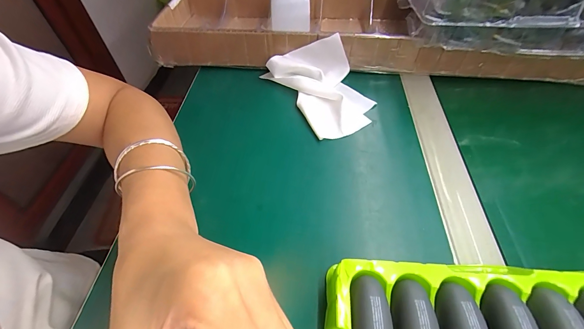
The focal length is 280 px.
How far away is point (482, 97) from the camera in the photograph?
401mm

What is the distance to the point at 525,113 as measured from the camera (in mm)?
409

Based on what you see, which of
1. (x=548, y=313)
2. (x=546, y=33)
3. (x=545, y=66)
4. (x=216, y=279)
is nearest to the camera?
(x=216, y=279)

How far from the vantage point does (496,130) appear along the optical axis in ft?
1.427

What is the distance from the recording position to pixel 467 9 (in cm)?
28.8

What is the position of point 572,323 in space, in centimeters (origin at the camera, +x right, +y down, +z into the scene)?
(17.5, 9.9, 17.4)

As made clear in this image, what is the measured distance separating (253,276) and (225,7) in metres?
0.498

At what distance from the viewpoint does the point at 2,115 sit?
20.1 cm

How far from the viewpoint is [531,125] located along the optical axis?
0.419 metres

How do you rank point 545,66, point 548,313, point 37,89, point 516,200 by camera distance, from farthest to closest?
point 516,200, point 545,66, point 37,89, point 548,313

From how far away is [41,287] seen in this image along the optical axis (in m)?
0.285

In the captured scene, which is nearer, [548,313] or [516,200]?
[548,313]

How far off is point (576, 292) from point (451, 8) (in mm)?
269

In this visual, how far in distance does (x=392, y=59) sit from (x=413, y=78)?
42mm

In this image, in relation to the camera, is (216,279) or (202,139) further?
(202,139)

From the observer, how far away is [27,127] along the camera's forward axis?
0.221 metres

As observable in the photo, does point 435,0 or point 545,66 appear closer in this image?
point 435,0

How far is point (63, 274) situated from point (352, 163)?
360 millimetres

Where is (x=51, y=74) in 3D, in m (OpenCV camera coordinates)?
(-0.198, -0.074, 0.229)

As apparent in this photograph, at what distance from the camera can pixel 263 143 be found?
33.8 centimetres

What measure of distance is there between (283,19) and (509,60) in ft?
1.002

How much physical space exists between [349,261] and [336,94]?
0.695 feet

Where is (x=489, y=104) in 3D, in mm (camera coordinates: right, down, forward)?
(290, -88, 408)
